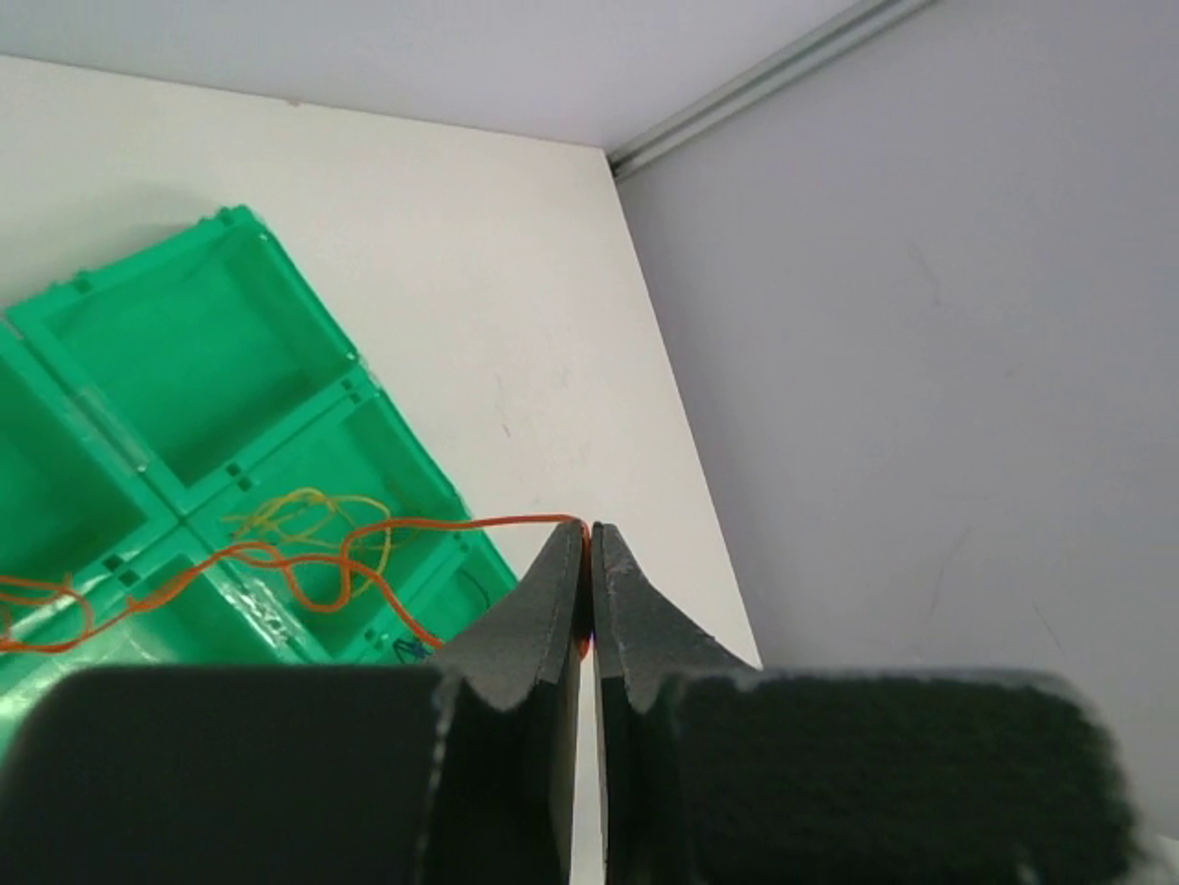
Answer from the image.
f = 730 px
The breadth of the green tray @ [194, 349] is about 12 centimetres.
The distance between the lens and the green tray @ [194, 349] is 45 centimetres.
